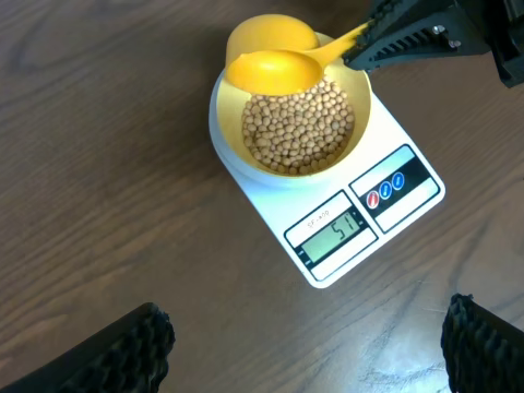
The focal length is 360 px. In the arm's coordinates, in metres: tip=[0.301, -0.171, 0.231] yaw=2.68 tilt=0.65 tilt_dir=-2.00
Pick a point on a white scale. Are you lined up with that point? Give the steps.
White scale: pixel (332, 218)
Spot straight below the gripper: (310, 284)
Offset right in the image ≈ 0.018 m
Offset up in the image ≈ 0.057 m
Image right, in the arm's axes = (cos(yaw), sin(yaw)) = (cos(2.68), sin(2.68)) = (-0.895, 0.445)
Image up, in the arm's axes = (-sin(yaw), cos(yaw)) = (-0.445, -0.895)
Move = offset right · image right + offset up · image up = 0.018 · (-0.895, 0.445) + 0.057 · (-0.445, -0.895) = (-0.041, -0.043) m
Goal = tip + move = (0.301, -0.171) + (-0.041, -0.043) = (0.260, -0.214) m
Distance to move = √((-0.041)² + (-0.043)²) = 0.059 m
Lined up (within 0.02 m)? 0.059 ≥ 0.02, so no
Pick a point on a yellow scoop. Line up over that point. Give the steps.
Yellow scoop: pixel (276, 67)
Spot straight below the gripper: (310, 284)
Offset right in the image ≈ -0.023 m
Offset up in the image ≈ 0.140 m
Image right, in the arm's axes = (cos(yaw), sin(yaw)) = (cos(2.68), sin(2.68)) = (-0.895, 0.445)
Image up, in the arm's axes = (-sin(yaw), cos(yaw)) = (-0.445, -0.895)
Move = offset right · image right + offset up · image up = -0.023 · (-0.895, 0.445) + 0.140 · (-0.445, -0.895) = (-0.042, -0.136) m
Goal = tip + move = (0.301, -0.171) + (-0.042, -0.136) = (0.259, -0.307) m
Distance to move = √((-0.042)² + (-0.136)²) = 0.142 m
Lined up before moving (within 0.02 m)? 0.142 ≥ 0.02, so no
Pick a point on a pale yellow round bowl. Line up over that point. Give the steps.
Pale yellow round bowl: pixel (352, 80)
Spot straight below the gripper: (310, 284)
Offset right in the image ≈ 0.032 m
Offset up in the image ≈ 0.165 m
Image right, in the arm's axes = (cos(yaw), sin(yaw)) = (cos(2.68), sin(2.68)) = (-0.895, 0.445)
Image up, in the arm's axes = (-sin(yaw), cos(yaw)) = (-0.445, -0.895)
Move = offset right · image right + offset up · image up = 0.032 · (-0.895, 0.445) + 0.165 · (-0.445, -0.895) = (-0.102, -0.133) m
Goal = tip + move = (0.301, -0.171) + (-0.102, -0.133) = (0.199, -0.304) m
Distance to move = √((-0.102)² + (-0.133)²) = 0.168 m
Lined up before moving (within 0.02 m)? 0.168 ≥ 0.02, so no
